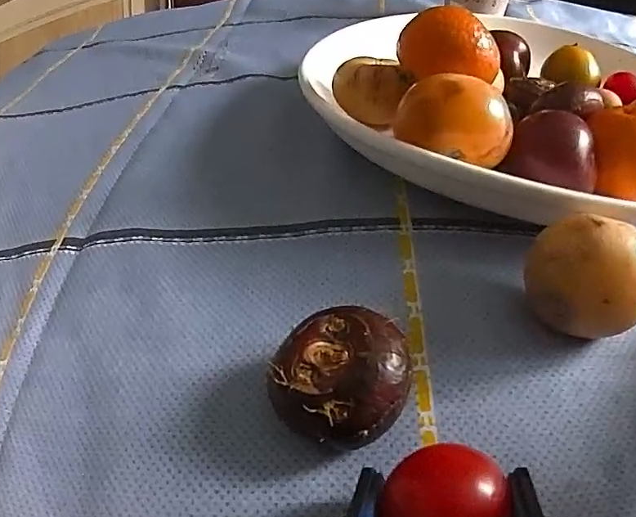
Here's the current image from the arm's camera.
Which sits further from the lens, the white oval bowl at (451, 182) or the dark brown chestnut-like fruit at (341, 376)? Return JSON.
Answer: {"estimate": "white oval bowl"}
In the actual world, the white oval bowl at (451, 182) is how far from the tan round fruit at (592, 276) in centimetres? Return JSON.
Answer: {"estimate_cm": 6.2}
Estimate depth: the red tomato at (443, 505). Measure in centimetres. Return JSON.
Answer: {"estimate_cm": 9.3}
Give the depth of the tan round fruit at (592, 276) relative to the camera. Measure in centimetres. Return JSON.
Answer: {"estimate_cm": 13.1}
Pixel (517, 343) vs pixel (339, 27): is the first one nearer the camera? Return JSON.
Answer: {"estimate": true}
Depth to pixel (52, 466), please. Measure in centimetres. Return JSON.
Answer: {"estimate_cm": 13.4}
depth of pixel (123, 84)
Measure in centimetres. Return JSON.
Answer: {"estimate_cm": 35.8}
